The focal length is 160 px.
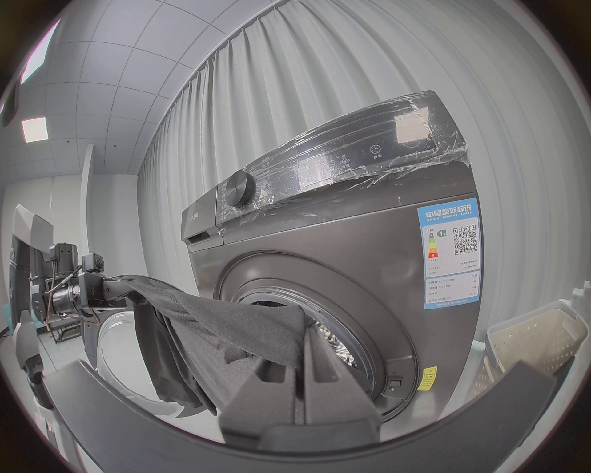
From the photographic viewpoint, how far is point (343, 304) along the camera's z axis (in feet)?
0.655

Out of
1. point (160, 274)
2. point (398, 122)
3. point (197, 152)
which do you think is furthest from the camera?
point (160, 274)

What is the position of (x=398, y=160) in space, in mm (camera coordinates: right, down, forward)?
(99, -74, 131)

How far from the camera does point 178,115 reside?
1469mm

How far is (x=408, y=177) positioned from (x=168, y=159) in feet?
8.115

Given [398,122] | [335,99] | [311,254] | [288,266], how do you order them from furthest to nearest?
1. [335,99]
2. [288,266]
3. [311,254]
4. [398,122]

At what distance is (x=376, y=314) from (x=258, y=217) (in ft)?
0.696

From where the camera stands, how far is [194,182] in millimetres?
1231

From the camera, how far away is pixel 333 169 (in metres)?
0.168

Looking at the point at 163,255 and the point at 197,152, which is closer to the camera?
the point at 197,152

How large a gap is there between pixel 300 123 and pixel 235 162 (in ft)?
1.614

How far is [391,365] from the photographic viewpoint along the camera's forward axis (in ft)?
0.550

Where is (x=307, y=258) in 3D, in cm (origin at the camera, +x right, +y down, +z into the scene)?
(1.5, 3.0, 21.2)

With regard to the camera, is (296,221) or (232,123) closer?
(296,221)

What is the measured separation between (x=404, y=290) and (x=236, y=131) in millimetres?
1251

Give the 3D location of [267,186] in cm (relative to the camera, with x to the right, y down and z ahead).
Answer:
(-4.2, -7.1, 22.1)

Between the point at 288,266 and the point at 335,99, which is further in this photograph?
the point at 335,99

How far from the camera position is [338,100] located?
64.5 centimetres

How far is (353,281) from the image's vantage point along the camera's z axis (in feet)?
0.602

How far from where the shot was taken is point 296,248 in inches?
8.51

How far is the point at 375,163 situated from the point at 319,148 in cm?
7.1

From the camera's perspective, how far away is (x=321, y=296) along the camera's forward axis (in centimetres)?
21.7

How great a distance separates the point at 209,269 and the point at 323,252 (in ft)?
0.980
